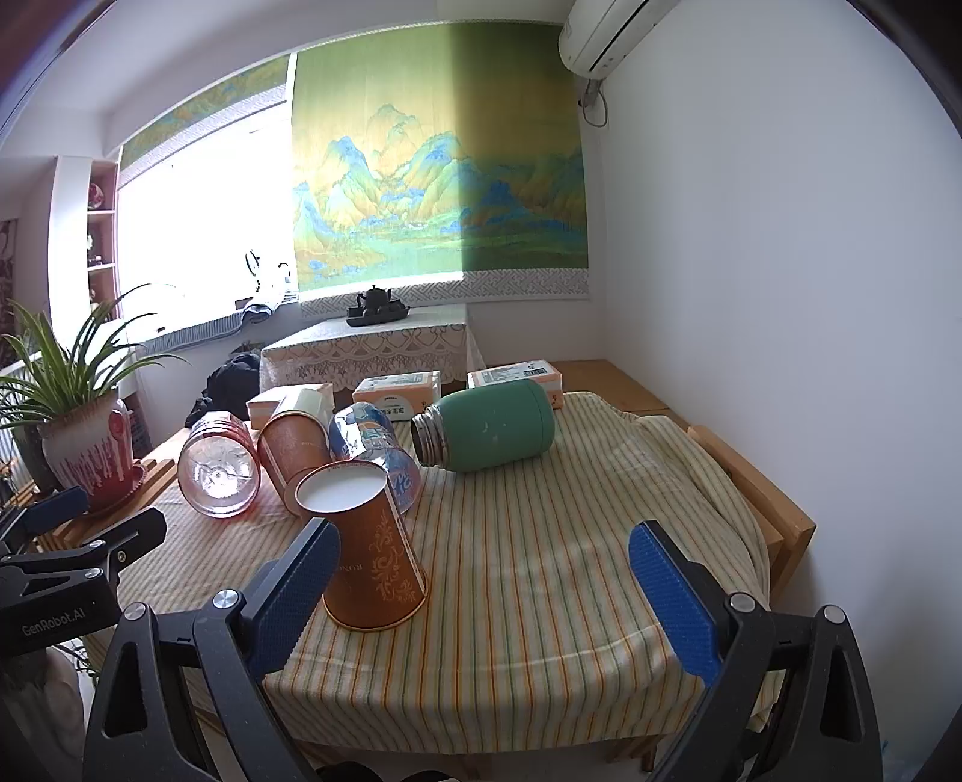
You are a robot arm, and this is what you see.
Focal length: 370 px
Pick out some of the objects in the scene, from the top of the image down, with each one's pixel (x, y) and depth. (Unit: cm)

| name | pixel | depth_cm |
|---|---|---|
| landscape painting roller blind | [448, 156] | 143.8 |
| black teapot | [376, 305] | 130.6 |
| white lace tablecloth | [440, 338] | 108.9 |
| tissue box | [542, 372] | 45.4 |
| tissue box | [402, 397] | 45.9 |
| tissue box | [260, 408] | 45.0 |
| green thermos bottle | [468, 430] | 31.4 |
| brown paper cup | [293, 443] | 28.8 |
| clear plastic bottle | [219, 470] | 26.6 |
| wooden chair | [787, 532] | 24.6 |
| brown paper cup | [378, 582] | 18.0 |

